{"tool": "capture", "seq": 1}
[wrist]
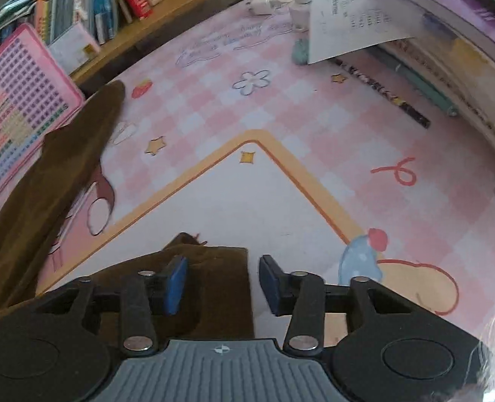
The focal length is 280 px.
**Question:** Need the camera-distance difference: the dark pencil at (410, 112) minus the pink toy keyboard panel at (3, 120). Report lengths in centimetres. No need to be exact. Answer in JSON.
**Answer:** {"estimate_cm": -15}

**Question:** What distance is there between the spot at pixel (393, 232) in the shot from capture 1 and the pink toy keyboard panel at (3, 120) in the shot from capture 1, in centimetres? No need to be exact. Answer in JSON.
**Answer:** {"estimate_cm": 60}

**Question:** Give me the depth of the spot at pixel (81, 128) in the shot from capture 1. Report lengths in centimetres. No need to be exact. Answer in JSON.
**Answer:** {"estimate_cm": 33}

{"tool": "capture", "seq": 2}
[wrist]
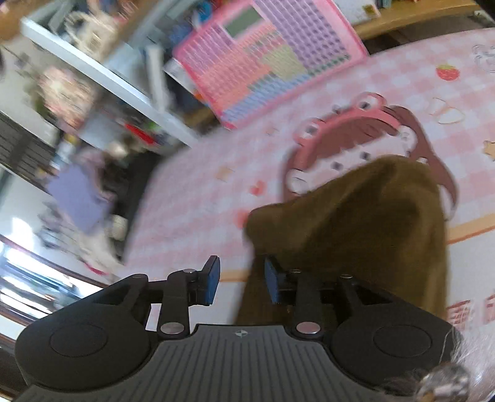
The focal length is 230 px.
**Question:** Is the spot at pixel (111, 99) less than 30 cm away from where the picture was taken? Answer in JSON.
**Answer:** {"estimate": false}

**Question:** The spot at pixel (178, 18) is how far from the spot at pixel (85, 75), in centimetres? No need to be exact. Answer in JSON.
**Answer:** {"estimate_cm": 28}

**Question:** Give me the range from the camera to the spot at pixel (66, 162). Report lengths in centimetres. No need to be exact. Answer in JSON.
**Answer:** {"estimate_cm": 86}

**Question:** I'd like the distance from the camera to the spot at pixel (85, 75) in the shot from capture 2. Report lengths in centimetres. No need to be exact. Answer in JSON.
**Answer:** {"estimate_cm": 42}

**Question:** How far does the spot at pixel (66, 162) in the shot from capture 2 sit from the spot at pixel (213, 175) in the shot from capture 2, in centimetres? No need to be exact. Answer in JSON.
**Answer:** {"estimate_cm": 90}

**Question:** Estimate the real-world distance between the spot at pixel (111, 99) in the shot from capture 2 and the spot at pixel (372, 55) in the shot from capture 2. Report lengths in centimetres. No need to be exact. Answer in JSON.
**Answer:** {"estimate_cm": 92}

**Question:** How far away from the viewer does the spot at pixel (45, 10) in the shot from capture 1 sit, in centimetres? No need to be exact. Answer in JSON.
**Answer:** {"estimate_cm": 33}

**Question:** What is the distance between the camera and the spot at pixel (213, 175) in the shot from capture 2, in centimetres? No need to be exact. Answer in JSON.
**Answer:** {"estimate_cm": 43}

